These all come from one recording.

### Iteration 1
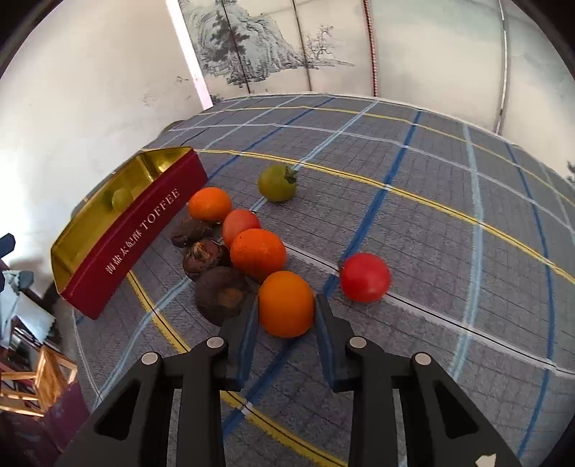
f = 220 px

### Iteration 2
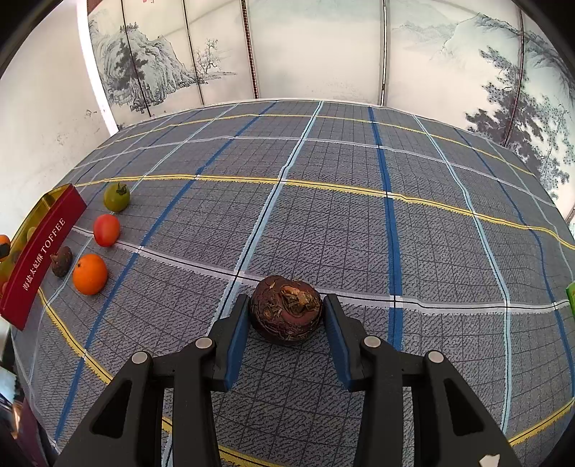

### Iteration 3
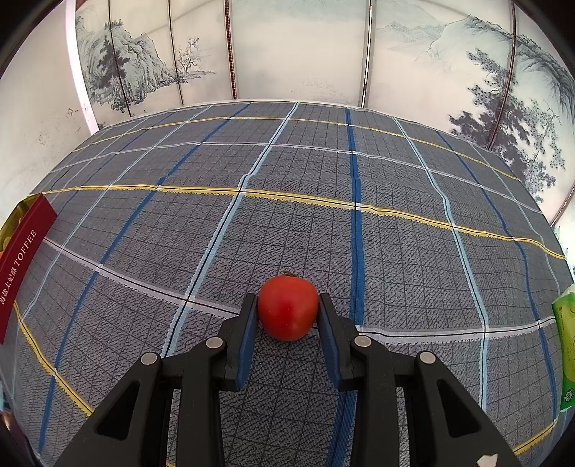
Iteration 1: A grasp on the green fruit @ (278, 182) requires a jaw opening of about 3.6 cm.
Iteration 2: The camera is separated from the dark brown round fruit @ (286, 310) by 10.6 cm.
